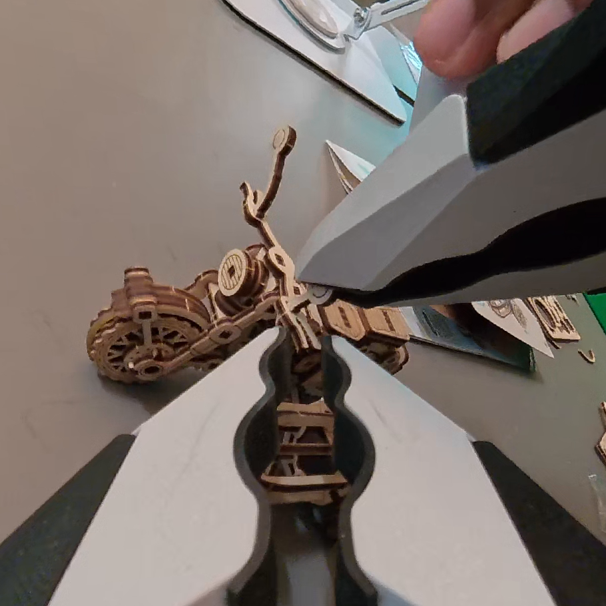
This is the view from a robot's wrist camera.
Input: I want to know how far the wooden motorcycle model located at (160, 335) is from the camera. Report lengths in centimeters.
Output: 16.0 cm.
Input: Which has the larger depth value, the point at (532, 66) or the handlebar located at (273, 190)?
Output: The handlebar located at (273, 190) is deeper.
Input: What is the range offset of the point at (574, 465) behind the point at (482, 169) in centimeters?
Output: About 27.5 cm further away.
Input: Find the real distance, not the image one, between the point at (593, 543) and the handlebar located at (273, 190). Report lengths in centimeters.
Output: Approximately 12.9 cm.
